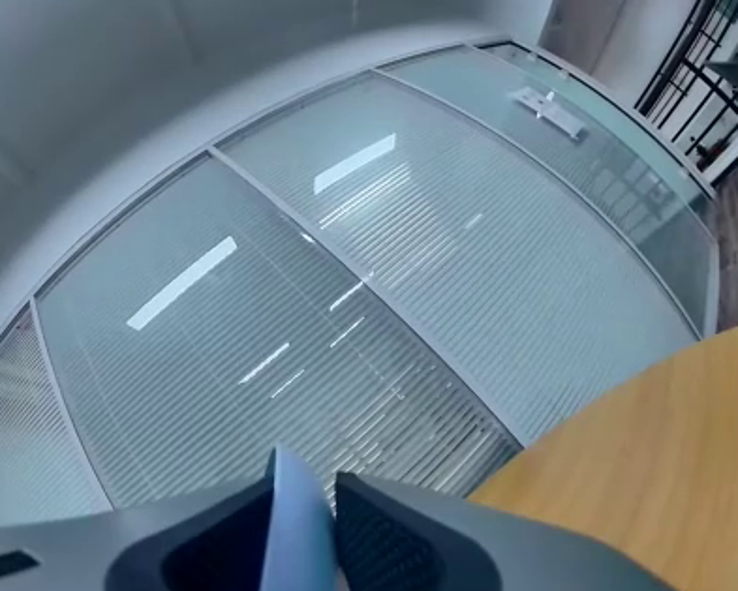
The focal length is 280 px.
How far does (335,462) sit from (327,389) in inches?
8.19

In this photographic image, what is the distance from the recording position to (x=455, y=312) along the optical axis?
90.9cm

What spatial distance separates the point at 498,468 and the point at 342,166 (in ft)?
4.000

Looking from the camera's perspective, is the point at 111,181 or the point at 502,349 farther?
the point at 111,181

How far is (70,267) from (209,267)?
0.758 metres

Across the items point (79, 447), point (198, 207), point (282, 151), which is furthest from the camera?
point (282, 151)

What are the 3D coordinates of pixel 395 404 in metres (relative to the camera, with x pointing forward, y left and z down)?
(0.773, -0.082, 0.306)

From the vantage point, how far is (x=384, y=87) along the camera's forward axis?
4.917 feet

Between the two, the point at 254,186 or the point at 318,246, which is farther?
the point at 254,186

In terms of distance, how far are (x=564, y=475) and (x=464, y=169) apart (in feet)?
3.828

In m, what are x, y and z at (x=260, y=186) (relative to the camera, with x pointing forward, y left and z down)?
(1.061, 0.417, -0.447)

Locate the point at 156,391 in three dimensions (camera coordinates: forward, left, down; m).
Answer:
(0.698, 0.662, 0.289)

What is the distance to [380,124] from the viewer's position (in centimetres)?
131.4

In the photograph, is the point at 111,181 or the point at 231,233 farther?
the point at 111,181

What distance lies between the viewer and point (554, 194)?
123.7cm

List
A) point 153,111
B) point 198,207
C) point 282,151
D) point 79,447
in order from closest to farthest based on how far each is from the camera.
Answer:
point 79,447, point 198,207, point 282,151, point 153,111

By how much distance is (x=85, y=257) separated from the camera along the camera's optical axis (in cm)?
88.3

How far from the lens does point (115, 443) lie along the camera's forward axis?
60.1cm

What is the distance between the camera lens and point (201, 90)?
144.0 cm

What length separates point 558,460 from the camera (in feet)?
1.627

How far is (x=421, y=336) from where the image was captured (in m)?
0.840

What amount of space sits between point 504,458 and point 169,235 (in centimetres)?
141.2

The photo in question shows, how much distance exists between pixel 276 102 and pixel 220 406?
4.972 feet
